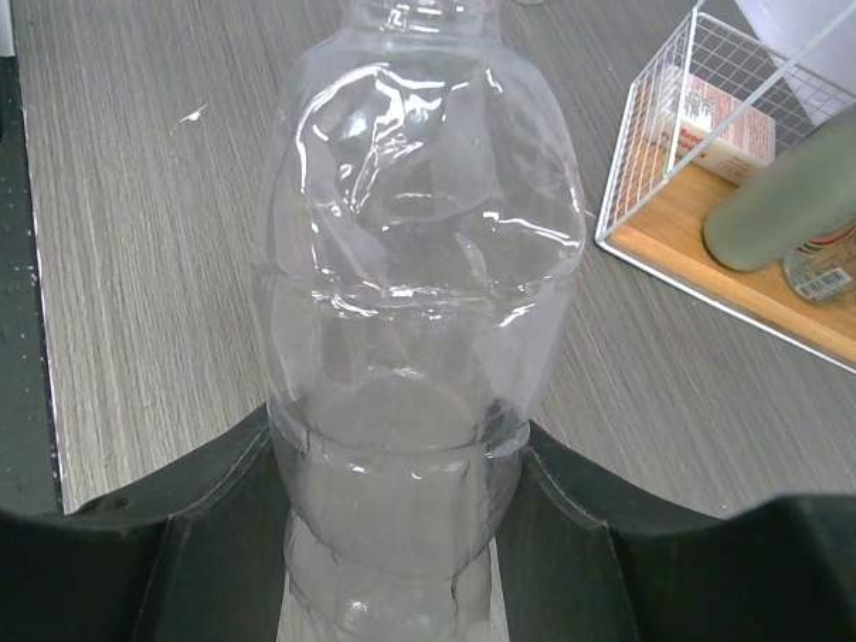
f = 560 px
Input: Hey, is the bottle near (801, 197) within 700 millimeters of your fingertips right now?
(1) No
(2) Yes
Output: 2
